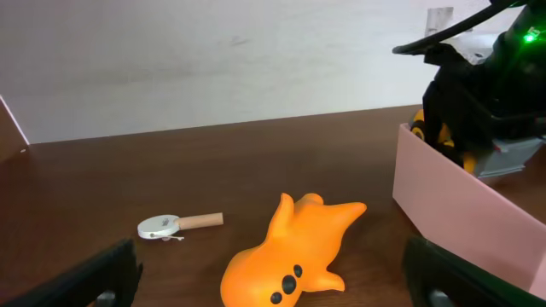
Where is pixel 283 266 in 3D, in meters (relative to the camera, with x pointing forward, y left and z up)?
(0.218, -0.007, -0.088)

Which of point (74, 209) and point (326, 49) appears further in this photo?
point (326, 49)

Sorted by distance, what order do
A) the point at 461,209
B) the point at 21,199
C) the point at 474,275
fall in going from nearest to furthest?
the point at 474,275, the point at 461,209, the point at 21,199

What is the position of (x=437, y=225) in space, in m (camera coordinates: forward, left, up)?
(0.272, -0.161, -0.071)

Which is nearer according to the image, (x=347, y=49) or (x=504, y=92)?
(x=504, y=92)

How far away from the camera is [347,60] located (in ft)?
1.855

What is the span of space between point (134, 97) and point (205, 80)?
0.157 meters

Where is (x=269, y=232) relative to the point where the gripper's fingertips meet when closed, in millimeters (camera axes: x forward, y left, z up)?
(151, 4, -36)

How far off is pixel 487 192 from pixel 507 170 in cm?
5.3

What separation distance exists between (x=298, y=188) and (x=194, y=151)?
0.232 meters

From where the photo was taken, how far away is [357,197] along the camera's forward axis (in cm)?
37.0

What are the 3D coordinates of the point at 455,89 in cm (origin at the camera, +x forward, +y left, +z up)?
(21.5, -14.2, 5.1)

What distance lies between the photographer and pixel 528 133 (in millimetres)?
200

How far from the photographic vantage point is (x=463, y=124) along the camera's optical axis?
213 millimetres

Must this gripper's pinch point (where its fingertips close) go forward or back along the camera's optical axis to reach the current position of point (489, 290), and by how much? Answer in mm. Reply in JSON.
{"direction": "back", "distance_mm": 35}

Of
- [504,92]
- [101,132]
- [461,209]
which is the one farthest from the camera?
[101,132]

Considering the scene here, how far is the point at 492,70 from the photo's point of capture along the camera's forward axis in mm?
204

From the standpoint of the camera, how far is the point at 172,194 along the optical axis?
414 millimetres

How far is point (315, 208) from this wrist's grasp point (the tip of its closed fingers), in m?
0.183

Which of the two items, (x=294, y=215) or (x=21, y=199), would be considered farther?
(x=21, y=199)

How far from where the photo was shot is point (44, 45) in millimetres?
530

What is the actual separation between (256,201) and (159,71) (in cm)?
36.0

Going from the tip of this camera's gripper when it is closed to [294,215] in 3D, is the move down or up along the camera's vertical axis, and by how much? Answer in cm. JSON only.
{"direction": "down", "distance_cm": 2.3}

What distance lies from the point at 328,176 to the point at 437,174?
17.3cm

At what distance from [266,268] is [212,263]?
10.9cm

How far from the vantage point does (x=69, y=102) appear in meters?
0.585

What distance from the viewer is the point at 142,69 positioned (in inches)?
21.95
